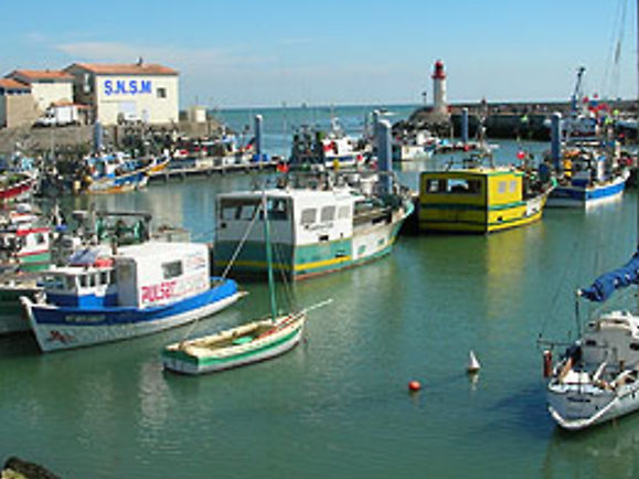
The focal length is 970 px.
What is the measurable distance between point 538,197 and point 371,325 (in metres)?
21.5

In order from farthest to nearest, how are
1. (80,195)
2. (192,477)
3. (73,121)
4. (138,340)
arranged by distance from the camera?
1. (73,121)
2. (80,195)
3. (138,340)
4. (192,477)

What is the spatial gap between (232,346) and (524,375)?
20.2 feet

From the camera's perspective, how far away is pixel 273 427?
56.9ft

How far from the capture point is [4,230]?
28.3 m

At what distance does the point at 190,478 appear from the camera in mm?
15389

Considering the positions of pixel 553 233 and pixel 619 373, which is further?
pixel 553 233

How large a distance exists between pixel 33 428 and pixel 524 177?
31.5 meters

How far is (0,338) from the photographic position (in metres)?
23.3

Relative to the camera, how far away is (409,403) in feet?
60.4

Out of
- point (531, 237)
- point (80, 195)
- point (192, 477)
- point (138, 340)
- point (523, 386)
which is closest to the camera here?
point (192, 477)

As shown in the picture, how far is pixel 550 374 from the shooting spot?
55.6 feet

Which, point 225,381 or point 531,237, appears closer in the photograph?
point 225,381

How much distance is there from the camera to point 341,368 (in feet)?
68.5

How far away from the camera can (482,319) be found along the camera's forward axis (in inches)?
986

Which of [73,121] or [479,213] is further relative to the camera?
[73,121]

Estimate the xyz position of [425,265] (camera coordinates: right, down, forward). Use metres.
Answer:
(3.65, 0.89, 33.41)

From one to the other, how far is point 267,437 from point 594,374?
5745 mm

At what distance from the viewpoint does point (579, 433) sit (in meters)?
16.4

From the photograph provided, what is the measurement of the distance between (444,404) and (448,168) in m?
25.2

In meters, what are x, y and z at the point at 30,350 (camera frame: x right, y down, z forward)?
(-6.67, 2.55, 22.41)

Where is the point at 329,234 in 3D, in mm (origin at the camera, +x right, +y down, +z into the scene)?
(317, -164, 30903)

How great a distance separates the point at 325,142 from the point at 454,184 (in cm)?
2648
